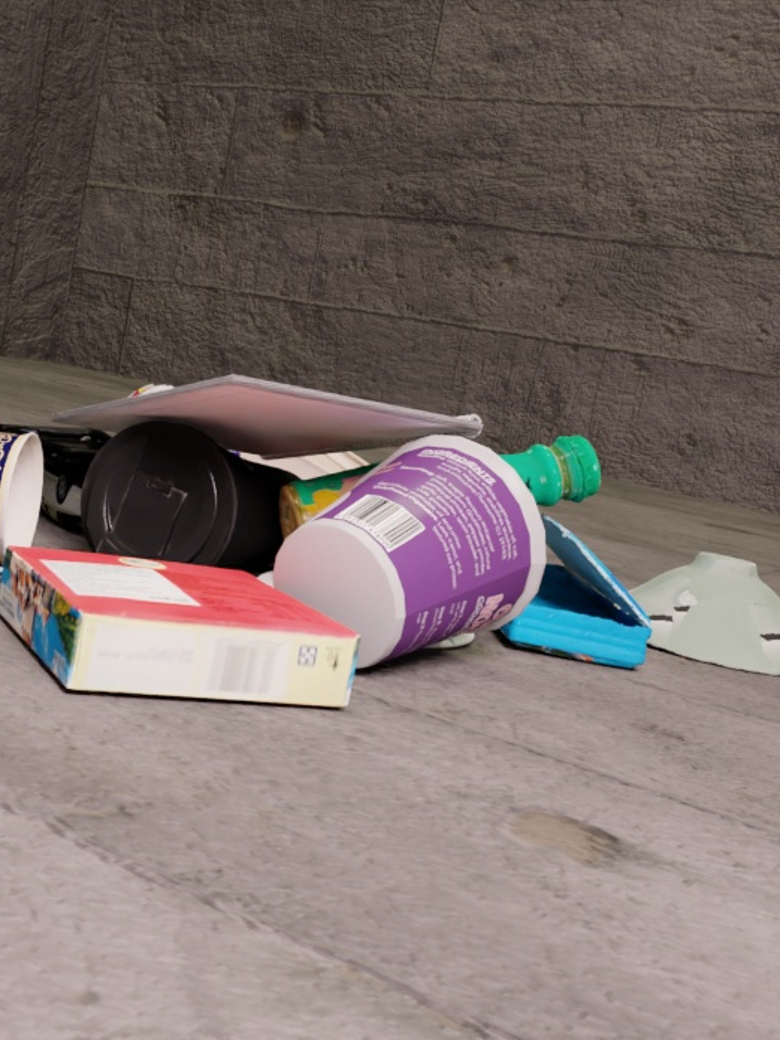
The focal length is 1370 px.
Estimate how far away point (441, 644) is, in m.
0.887
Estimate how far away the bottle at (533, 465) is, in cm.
90.8
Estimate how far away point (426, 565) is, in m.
0.714
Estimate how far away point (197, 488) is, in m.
0.889
